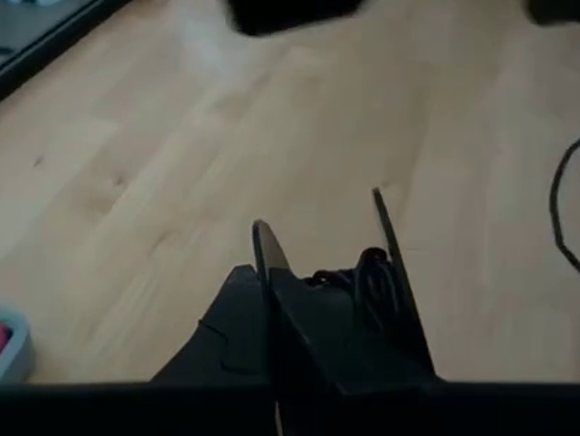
Which is further off, point (20,175) or point (156,283)?
Options: point (156,283) | point (20,175)
Answer: point (20,175)
Give me the range from the camera to point (410,152).
Options: 5.1 inches | 12.7 inches | 8.0 inches
Answer: 12.7 inches
Report the depth value at point (185,297).
Options: 9.6 inches | 16.2 inches
Answer: 9.6 inches
Along the optical axis, what's the offset from point (514,308) to point (58,43)?
Options: 6.9 inches | 4.3 inches
Answer: 6.9 inches
Point (78,185) — depth?
Options: 11.8 inches | 6.0 inches | 3.0 inches
Answer: 11.8 inches
